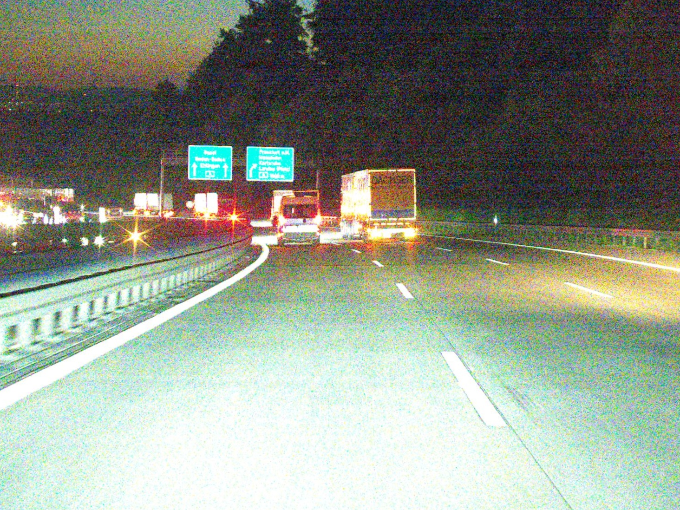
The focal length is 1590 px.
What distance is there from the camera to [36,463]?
9.85 m

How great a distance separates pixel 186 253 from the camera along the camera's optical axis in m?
30.2

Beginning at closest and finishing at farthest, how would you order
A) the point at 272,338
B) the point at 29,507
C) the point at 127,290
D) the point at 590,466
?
1. the point at 29,507
2. the point at 590,466
3. the point at 272,338
4. the point at 127,290

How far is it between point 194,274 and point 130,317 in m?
10.4

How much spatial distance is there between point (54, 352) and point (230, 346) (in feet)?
7.27

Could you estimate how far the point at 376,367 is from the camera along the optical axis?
16.3 meters

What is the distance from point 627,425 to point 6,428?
456 centimetres

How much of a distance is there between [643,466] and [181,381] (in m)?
5.87

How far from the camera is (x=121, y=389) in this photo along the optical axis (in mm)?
14055

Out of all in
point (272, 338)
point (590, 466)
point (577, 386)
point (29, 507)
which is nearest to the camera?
point (29, 507)

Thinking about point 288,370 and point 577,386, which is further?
point 288,370

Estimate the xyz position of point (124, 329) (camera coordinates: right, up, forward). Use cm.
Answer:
(-295, -100, 2179)

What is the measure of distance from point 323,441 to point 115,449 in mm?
1447

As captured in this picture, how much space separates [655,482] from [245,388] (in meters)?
5.50

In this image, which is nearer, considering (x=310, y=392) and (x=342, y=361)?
(x=310, y=392)

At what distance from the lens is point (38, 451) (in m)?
10.3

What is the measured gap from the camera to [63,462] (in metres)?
9.92

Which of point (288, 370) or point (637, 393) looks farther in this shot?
point (288, 370)

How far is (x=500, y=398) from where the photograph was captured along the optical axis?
534 inches

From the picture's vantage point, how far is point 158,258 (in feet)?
86.1

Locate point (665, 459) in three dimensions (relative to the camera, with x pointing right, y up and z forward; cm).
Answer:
(209, -131, 1024)

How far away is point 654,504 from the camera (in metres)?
8.76

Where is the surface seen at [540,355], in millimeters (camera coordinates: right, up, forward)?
(2237, -1109, 17748)
